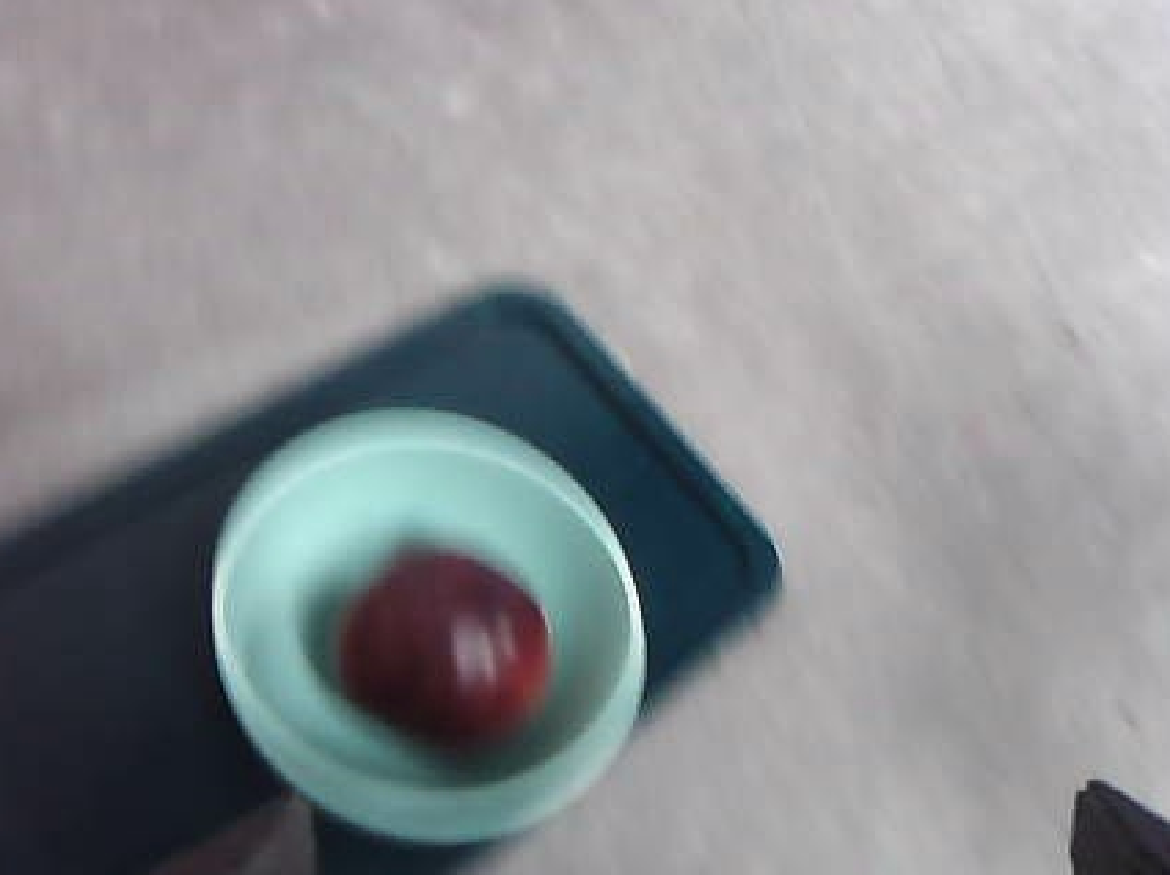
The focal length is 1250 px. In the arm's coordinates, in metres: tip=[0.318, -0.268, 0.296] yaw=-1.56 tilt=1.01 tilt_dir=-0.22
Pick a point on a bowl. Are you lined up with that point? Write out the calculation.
Bowl: at (287, 628)
Where the gripper would land if it went straight down: below the image
Offset right in the image: about -0.048 m
Offset up in the image: about 0.145 m
Image right, in the arm's axes = (cos(yaw), sin(yaw)) = (cos(-1.56), sin(-1.56)) = (0.011, -1.000)
Image up, in the arm's axes = (-sin(yaw), cos(yaw)) = (1.000, 0.011)
Move = offset right * image right + offset up * image up = -0.048 * (0.011, -1.000) + 0.145 * (1.000, 0.011) = (0.144, 0.050) m
New position = tip + move = (0.318, -0.268) + (0.144, 0.050) = (0.462, -0.218) m
Length of the move = sqrt(0.144^2 + 0.050^2) = 0.152 m
Lined up (within 0.02 m)? 0.152 >= 0.02, so no
